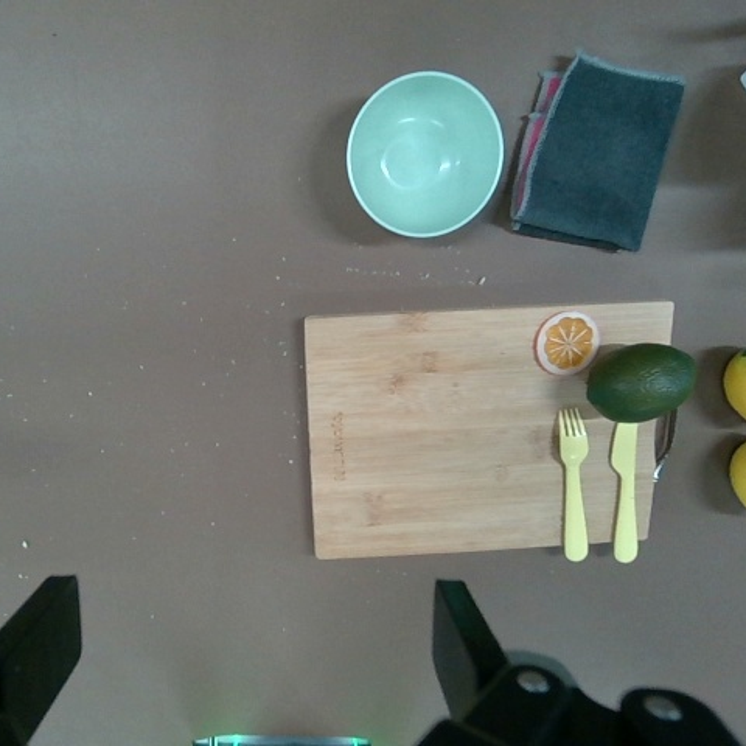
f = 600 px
Would the pale green bowl located at column 425, row 146 remain out ahead of the end effector after it moves 20 centimeters forward? Answer yes or no. yes
How far is the pale green bowl located at column 425, row 146 laterally from where the fingertips are? (Unit: centimeters) A rough figure will do. Number only. Positive means left. -12
Determine the left-right offset of the rectangular bamboo cutting board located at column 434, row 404 from the fingertips. (Unit: centimeters) A rough figure will do. Number only. Positive means left. -13
find the forward offset of the rectangular bamboo cutting board from the fingertips along the tool axis
(Unit: centimeters) A rough figure will do. Number only. 39
Given the wrist camera frame, should the end effector be moved up or down to point directly at the pale green bowl located at column 425, row 146? up
